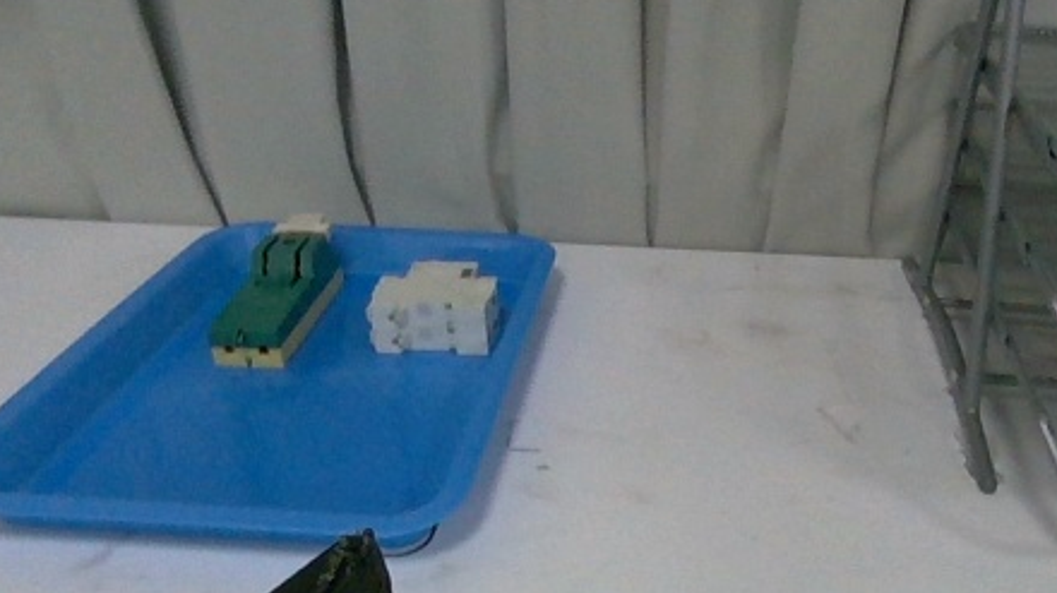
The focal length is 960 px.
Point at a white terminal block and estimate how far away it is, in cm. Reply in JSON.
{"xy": [433, 308], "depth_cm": 60.9}
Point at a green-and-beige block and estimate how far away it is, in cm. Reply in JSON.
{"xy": [272, 294], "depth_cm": 63.9}
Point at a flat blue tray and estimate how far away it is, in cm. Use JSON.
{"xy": [99, 450], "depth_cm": 53.0}
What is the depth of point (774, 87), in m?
0.679
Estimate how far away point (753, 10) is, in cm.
64.8
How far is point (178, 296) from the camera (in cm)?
65.2
